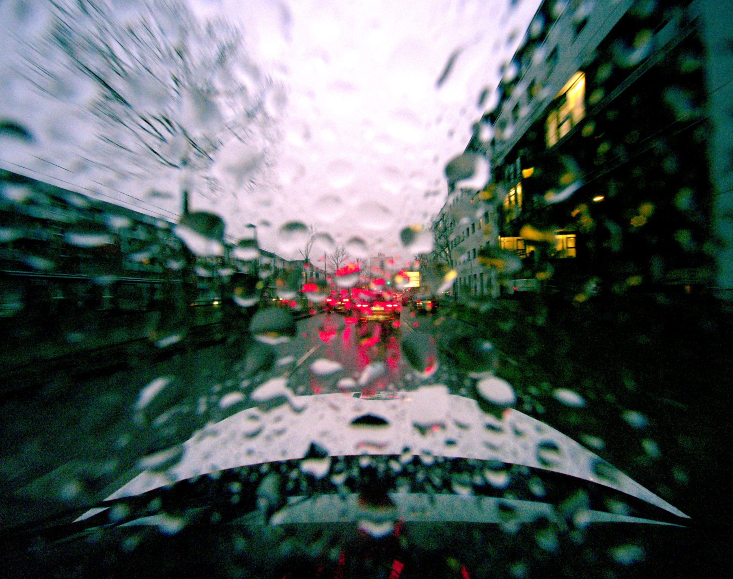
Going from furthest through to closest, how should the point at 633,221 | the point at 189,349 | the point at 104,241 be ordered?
the point at 104,241
the point at 633,221
the point at 189,349

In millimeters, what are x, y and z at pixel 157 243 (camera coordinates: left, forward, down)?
(38132, 48823, -7816)

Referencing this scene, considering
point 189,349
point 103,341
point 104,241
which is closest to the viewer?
point 103,341

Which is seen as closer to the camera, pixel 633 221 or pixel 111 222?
pixel 633 221

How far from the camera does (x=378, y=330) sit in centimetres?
1047

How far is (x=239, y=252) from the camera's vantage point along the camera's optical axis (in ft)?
252

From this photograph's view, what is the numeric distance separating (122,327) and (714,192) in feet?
60.5

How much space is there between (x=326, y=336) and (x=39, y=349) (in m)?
6.55

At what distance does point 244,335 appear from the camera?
10256 millimetres

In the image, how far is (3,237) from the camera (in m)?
29.6

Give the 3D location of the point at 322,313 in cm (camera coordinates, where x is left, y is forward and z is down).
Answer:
(358, 2001, 184)

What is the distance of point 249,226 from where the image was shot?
13340 mm

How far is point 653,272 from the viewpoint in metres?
29.5

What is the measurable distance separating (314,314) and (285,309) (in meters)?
4.43

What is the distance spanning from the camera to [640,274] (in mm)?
29635

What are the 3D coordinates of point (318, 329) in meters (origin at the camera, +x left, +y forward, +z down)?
(2.26, 11.66, 1.76)

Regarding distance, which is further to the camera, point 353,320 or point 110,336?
point 353,320

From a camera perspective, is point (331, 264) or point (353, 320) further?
point (331, 264)

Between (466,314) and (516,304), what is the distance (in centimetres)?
612

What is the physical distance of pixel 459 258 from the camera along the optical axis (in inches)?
1811

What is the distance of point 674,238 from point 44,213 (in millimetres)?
71834

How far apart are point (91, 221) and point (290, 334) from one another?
4680 centimetres

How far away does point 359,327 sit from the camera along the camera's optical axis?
34.4ft
